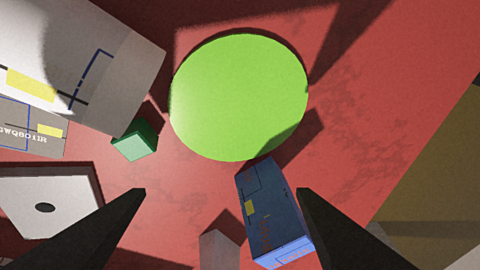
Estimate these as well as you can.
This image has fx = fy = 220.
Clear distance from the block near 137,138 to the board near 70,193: 3.6 cm
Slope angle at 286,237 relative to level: 90 deg
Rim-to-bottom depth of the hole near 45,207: 0.6 cm
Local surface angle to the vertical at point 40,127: 90 deg
